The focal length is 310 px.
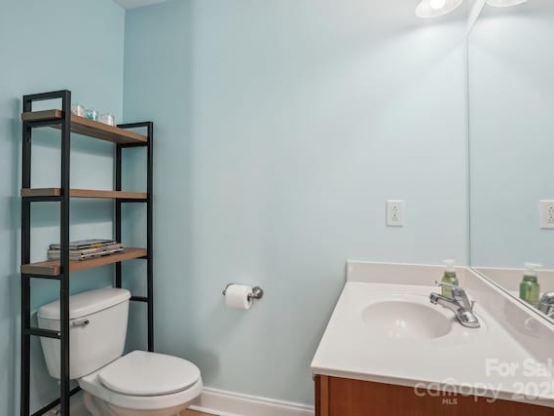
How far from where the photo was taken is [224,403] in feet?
5.62

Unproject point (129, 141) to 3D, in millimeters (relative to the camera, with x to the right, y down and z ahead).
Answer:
(-869, -389, 1787)

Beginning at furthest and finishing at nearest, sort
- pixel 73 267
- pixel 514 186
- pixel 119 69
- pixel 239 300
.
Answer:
pixel 119 69 → pixel 239 300 → pixel 73 267 → pixel 514 186

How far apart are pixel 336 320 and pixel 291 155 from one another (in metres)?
0.88

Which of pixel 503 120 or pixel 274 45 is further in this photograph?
pixel 274 45

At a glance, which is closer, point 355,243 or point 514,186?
point 514,186

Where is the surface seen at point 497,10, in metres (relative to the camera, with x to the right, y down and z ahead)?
(0.81, -0.72, 1.13)

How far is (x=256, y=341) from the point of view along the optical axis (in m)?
1.67

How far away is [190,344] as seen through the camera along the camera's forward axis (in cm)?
179

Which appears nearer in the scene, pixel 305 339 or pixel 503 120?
pixel 503 120

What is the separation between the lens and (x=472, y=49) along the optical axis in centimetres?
133

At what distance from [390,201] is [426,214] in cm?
17

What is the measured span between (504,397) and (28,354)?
5.58 feet

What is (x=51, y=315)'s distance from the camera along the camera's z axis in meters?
1.33

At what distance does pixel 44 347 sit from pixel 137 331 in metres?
0.59

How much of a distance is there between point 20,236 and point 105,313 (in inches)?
20.3

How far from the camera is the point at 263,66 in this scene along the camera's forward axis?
5.46 ft

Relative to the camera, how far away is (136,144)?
1863 mm

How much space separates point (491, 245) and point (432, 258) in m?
0.29

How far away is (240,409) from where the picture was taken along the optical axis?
1.69 m

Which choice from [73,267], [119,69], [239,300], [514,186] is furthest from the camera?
[119,69]

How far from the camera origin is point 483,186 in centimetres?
125

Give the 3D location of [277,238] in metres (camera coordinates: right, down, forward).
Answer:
(0.00, 0.16, 1.64)
